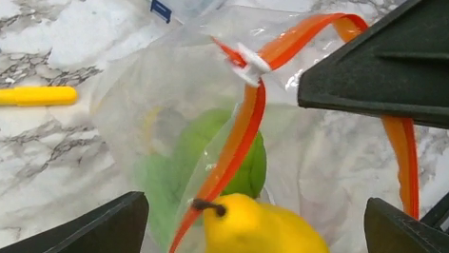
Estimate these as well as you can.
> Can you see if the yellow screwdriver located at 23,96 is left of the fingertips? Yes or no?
Yes.
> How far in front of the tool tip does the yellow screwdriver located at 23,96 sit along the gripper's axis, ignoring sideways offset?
20.7 cm.
